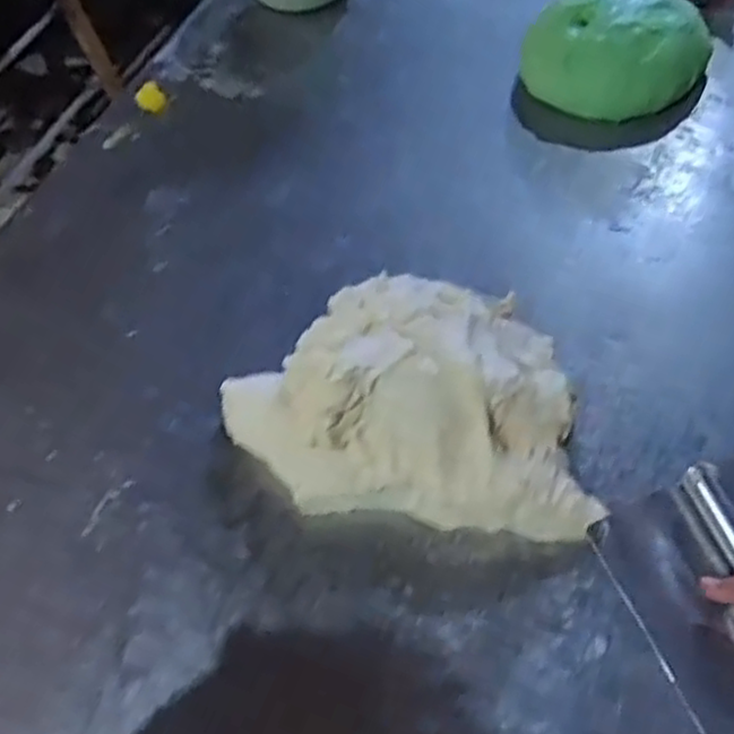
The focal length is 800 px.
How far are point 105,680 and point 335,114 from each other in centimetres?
62.9

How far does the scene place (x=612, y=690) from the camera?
1.896ft

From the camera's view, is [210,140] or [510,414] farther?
[210,140]

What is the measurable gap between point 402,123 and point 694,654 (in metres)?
0.66

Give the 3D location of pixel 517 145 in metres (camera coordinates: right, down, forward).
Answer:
(0.174, -0.254, 0.902)

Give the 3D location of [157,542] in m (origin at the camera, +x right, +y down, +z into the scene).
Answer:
(-0.175, 0.150, 0.705)

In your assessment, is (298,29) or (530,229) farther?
(298,29)

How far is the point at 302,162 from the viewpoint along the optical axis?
0.91 m

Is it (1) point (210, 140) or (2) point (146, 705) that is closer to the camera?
(2) point (146, 705)

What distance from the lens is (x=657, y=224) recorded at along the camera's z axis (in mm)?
812

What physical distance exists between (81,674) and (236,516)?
6.53 inches

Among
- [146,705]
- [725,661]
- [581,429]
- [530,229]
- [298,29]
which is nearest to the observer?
[725,661]

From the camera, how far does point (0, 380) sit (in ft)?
2.71

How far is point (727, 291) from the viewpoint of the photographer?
2.486 ft

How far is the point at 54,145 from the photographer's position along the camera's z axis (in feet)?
7.65

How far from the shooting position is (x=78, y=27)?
1.89 m

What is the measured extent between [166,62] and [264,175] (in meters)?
0.30

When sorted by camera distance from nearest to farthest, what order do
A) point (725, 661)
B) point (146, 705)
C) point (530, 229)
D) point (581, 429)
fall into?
point (725, 661) → point (146, 705) → point (581, 429) → point (530, 229)

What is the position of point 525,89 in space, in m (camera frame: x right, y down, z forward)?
(0.187, -0.324, 0.923)

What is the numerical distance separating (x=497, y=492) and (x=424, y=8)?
694mm

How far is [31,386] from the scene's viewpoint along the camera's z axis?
822mm

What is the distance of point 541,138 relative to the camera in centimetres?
91.6

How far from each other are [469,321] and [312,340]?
0.433ft
